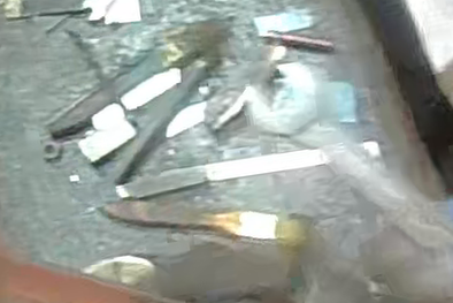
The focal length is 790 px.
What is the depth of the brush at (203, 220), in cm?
56.0
